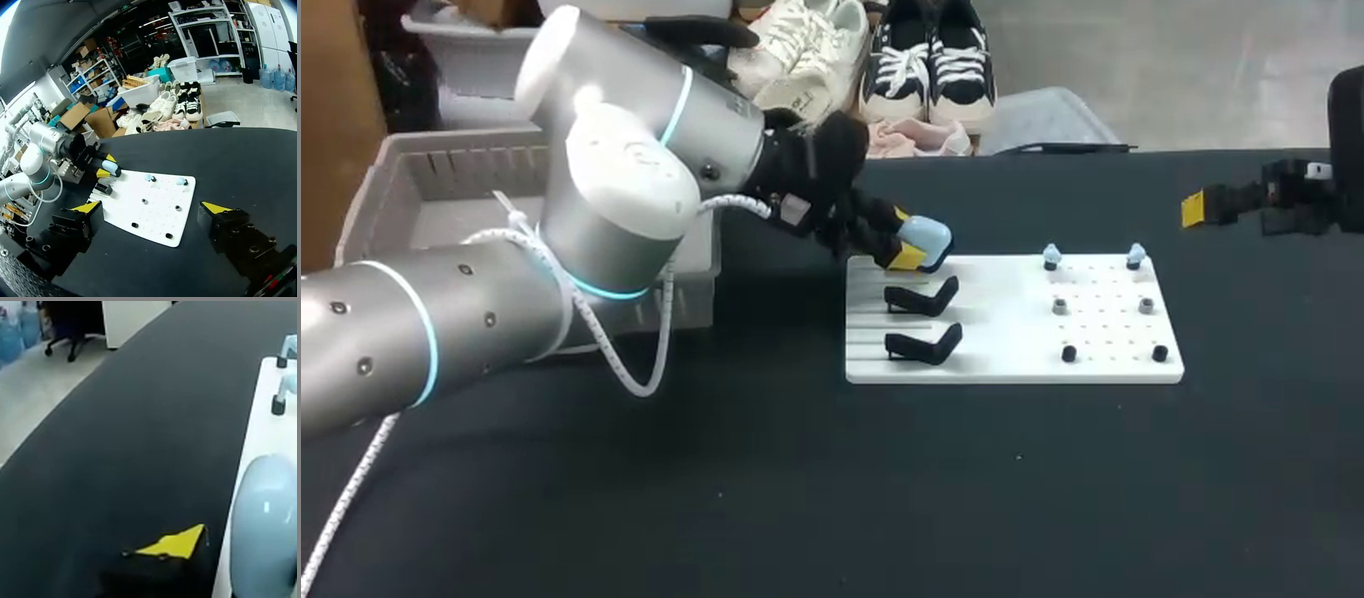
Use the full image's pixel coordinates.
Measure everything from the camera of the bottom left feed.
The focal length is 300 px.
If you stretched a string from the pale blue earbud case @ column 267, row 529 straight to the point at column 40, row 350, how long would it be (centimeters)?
My estimate is 301.3 centimeters.
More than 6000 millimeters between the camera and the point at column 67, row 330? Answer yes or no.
no
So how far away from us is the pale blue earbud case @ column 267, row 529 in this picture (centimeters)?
7.9 centimeters or so.
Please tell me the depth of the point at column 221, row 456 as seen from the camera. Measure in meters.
0.192 meters from the camera.
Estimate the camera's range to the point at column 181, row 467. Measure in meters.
I'd estimate 0.191 meters.
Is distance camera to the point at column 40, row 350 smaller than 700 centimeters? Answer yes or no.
yes
